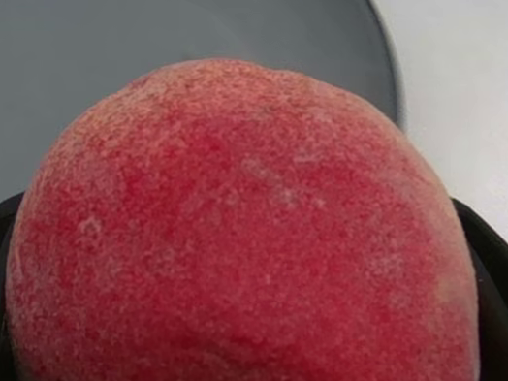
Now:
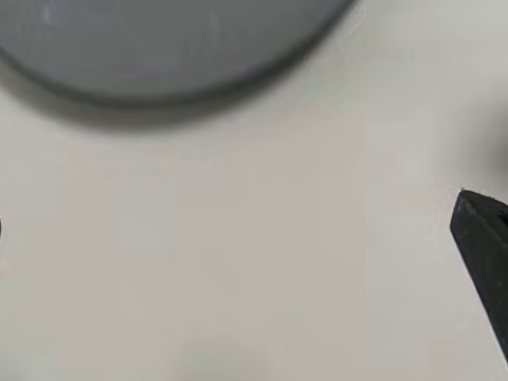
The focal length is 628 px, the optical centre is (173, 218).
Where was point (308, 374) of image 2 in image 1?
out of view
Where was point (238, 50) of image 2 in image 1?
hidden
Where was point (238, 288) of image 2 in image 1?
out of view
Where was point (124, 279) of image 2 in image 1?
out of view
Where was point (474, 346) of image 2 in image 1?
out of view
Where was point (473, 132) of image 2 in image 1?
out of view
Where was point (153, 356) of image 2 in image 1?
out of view
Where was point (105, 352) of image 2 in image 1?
out of view
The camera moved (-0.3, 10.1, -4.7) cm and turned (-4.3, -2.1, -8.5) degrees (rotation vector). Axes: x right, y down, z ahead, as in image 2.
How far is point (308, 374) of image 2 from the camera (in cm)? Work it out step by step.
Match in image 1: out of view, so can't triangulate
Depth by eye ≈ 26.7 cm
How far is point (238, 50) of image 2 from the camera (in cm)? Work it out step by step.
Match in image 1: hidden, so can't triangulate
Depth by eye ≈ 29.1 cm
